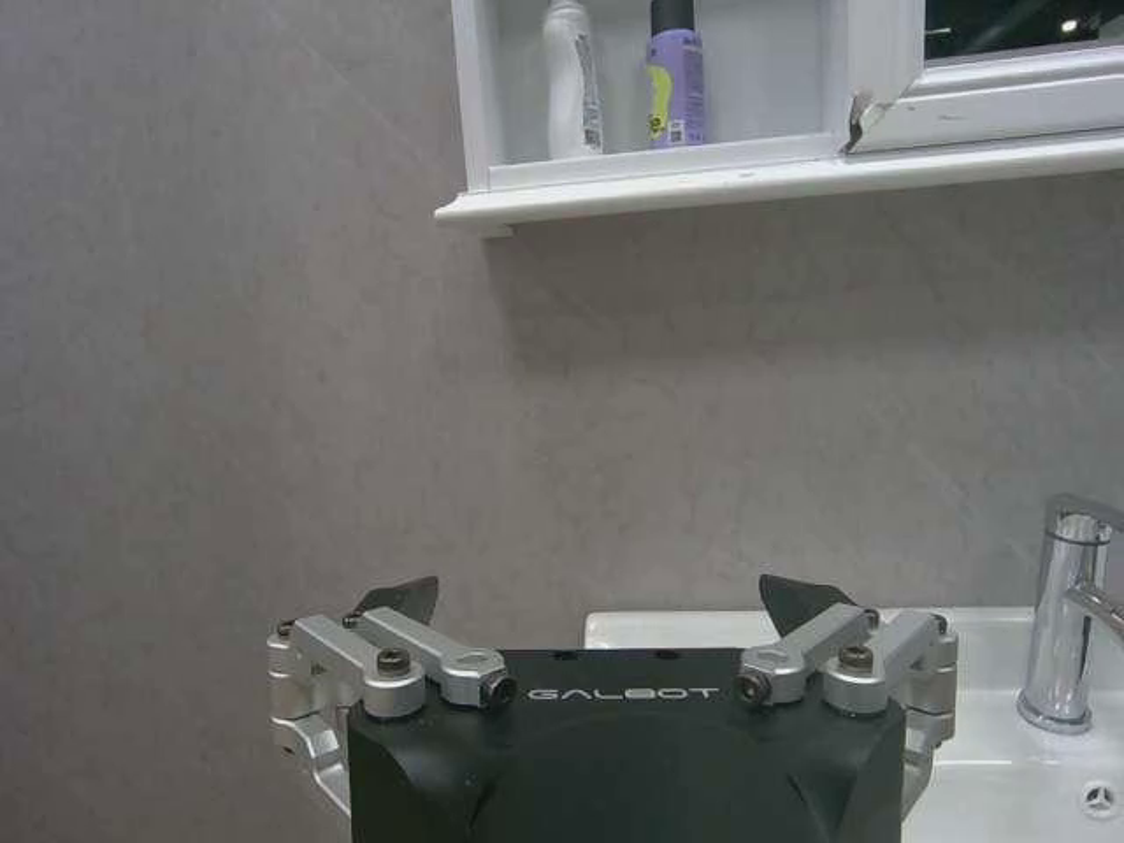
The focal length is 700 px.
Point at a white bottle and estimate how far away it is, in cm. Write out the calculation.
Pixel: (571, 79)
Edge pixels: (548, 80), (596, 78)
Size in pixels = sqrt((596 - 548)**2 + (80 - 78)**2) = 48 px
Real size ~ 3.6 cm
Depth = focal length * real size / size in pixels = 700 * 3.6 / 48 = 52.5 cm
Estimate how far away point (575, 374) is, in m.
0.614
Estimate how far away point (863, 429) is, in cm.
59.6
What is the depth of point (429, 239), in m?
0.608
